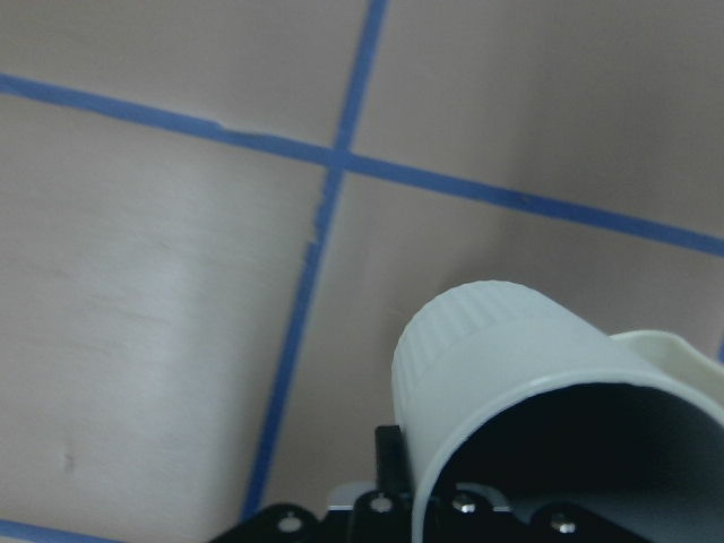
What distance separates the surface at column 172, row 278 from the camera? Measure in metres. Approximately 0.273 metres.
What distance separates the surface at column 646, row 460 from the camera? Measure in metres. Approximately 0.185 metres.
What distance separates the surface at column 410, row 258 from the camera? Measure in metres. Approximately 0.276 metres.
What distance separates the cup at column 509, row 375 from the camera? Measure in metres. Approximately 0.136 metres.
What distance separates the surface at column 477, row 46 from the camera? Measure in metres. Approximately 0.266 metres.
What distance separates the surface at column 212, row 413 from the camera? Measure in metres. Approximately 0.281 metres.
